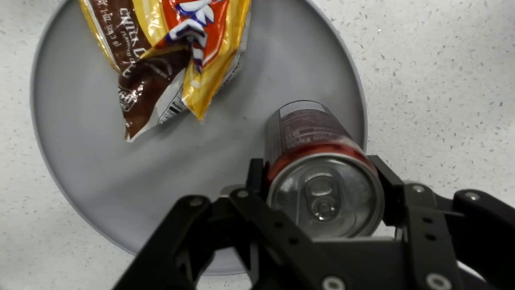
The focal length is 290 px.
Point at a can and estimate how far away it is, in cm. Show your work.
Location: (322, 179)
Opposite edges: (267, 171), (374, 166)
Size in pixels = √((374 − 267)² + (171 − 166)²) = 107 px
Actual size ≈ 5.1 cm
Depth = focal length × actual size ÷ size in pixels = 290 × 5.1 ÷ 107 = 13.8 cm
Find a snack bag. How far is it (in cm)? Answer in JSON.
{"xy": [172, 41], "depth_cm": 16.5}
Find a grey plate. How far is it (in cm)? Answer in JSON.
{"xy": [122, 179], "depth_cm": 26.5}
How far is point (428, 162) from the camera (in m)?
0.237
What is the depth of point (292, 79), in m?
0.220
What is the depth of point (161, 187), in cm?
26.5
